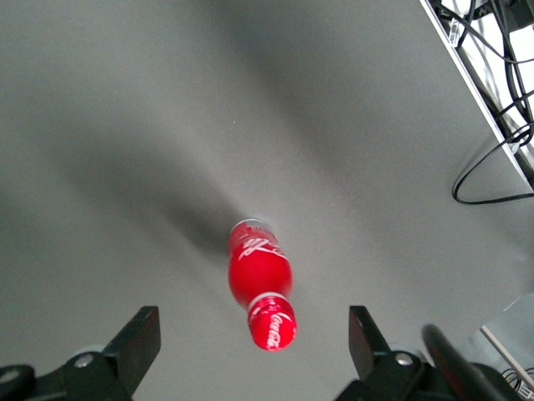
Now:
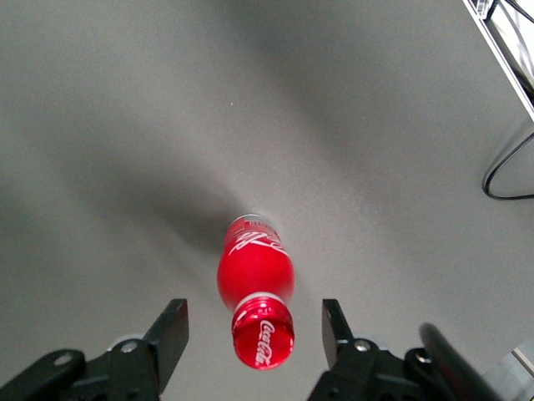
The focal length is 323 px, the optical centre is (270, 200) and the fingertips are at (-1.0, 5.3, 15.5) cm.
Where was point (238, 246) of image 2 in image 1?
[246, 252]
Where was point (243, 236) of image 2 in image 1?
[248, 242]
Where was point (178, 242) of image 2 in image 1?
[181, 243]
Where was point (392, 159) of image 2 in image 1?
[375, 169]
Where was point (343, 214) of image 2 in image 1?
[331, 218]
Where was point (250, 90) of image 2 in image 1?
[249, 108]
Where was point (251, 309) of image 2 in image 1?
[263, 306]
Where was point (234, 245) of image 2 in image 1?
[241, 250]
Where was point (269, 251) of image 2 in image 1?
[273, 256]
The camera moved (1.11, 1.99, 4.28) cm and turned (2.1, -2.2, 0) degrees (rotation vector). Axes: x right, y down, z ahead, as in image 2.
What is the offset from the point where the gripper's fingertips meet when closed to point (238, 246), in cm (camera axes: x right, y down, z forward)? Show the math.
In image 1: (246, 252)
Lens distortion: small
With the camera's turn undone = (246, 252) rotated by (-2.1, 2.2, 0) degrees = (258, 264)
Disparity in x = 258 - 238 = 20 px
Pixels from centre = 258 - 270 = -12 px
Depth = (focal length × move right - pixels from centre × move ahead) / disparity = (323 × 1.11 - (-12) × 4.28) / 20 = (358.53 - (-51.36)) / 20 = 409.89 / 20 = 20.5 cm
Right of the camera = (x - centre x) × depth / focal length = (238 - 270) × 20.5 / 323 = -2.0 cm
Down from the camera = (y - centre y) × depth / focal length = (246 - 200) × 20.5 / 323 = 2.9 cm
Offset = (right, down, depth) - fingertips = (-2.0, 2.9, 20.5) - (-1.0, 5.3, 15.5) = (-1.0, -2.4, 5.0) cm
Is that point where the fingertips would close? no
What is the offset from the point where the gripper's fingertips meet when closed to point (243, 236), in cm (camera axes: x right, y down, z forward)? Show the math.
In image 1: (248, 242)
Lens distortion: small
With the camera's turn undone = (248, 242) rotated by (-2.1, 2.2, 0) degrees = (260, 254)
Disparity in y = 254 - 236 = 18 px
Pixels from centre = 254 - 200 = 54 px
Depth = (focal length × move down - pixels from centre × move ahead) / disparity = (323 × 1.99 - 54 × 4.28) / 18 = (642.77 - 231.12) / 18 = 411.65 / 18 = 22.9 cm
Right of the camera = (x - centre x) × depth / focal length = (243 - 270) × 22.9 / 323 = -1.9 cm
Down from the camera = (y - centre y) × depth / focal length = (236 - 200) × 22.9 / 323 = 2.6 cm
Offset = (right, down, depth) - fingertips = (-1.9, 2.6, 22.9) - (-1.0, 5.3, 15.5) = (-0.9, -2.7, 7.4) cm
Is that point where the fingertips would close? no
